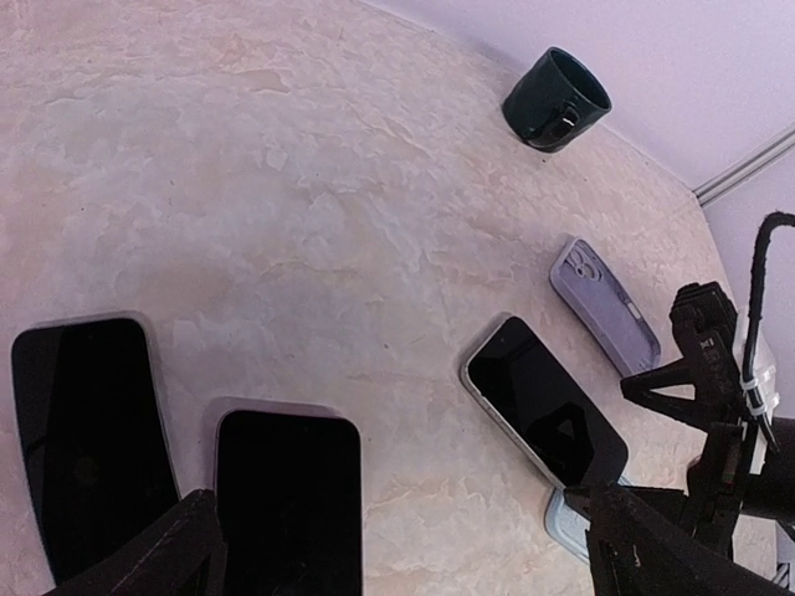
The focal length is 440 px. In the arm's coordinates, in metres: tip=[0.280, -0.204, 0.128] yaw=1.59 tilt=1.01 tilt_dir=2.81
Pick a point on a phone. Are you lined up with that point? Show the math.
Phone: pixel (514, 378)
Where the gripper would land if lowered vertically: (285, 507)
Gap right in the picture ≈ 0.150 m
Gap up in the picture ≈ 0.082 m
Picture right, in the arm's axes = (cos(yaw), sin(yaw)) = (cos(1.59), sin(1.59)) = (-0.019, 1.000)
Picture up, in the arm's axes = (-sin(yaw), cos(yaw)) = (-1.000, -0.019)
Move = gap right * picture right + gap up * picture up = 0.150 * (-0.019, 1.000) + 0.082 * (-1.000, -0.019) = (-0.085, 0.148) m
New position = tip + move = (0.280, -0.204) + (-0.085, 0.148) = (0.195, -0.056) m
Length of the move = sqrt((-0.085)^2 + 0.148^2) = 0.171 m
Lined up (within 0.02 m)? 0.171 >= 0.02, so no
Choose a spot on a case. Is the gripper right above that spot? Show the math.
Case: pixel (586, 284)
Where the gripper would land if lowered vertically: (285, 507)
Gap right in the picture ≈ 0.256 m
Gap up in the picture ≈ 0.178 m
Picture right, in the arm's axes = (cos(yaw), sin(yaw)) = (cos(1.59), sin(1.59)) = (-0.019, 1.000)
Picture up, in the arm's axes = (-sin(yaw), cos(yaw)) = (-1.000, -0.019)
Move = gap right * picture right + gap up * picture up = 0.256 * (-0.019, 1.000) + 0.178 * (-1.000, -0.019) = (-0.183, 0.253) m
New position = tip + move = (0.280, -0.204) + (-0.183, 0.253) = (0.097, 0.049) m
Length of the move = sqrt((-0.183)^2 + 0.253^2) = 0.312 m
Lined up (within 0.02 m)? 0.312 >= 0.02, so no
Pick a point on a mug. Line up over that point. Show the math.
Mug: pixel (559, 99)
Where the gripper would land if lowered vertically: (285, 507)
Gap right in the picture ≈ 0.202 m
Gap up in the picture ≈ 0.332 m
Picture right, in the arm's axes = (cos(yaw), sin(yaw)) = (cos(1.59), sin(1.59)) = (-0.019, 1.000)
Picture up, in the arm's axes = (-sin(yaw), cos(yaw)) = (-1.000, -0.019)
Move = gap right * picture right + gap up * picture up = 0.202 * (-0.019, 1.000) + 0.332 * (-1.000, -0.019) = (-0.336, 0.196) m
New position = tip + move = (0.280, -0.204) + (-0.336, 0.196) = (-0.056, -0.008) m
Length of the move = sqrt((-0.336)^2 + 0.196^2) = 0.389 m
Lined up before moving (within 0.02 m)? 0.389 >= 0.02, so no
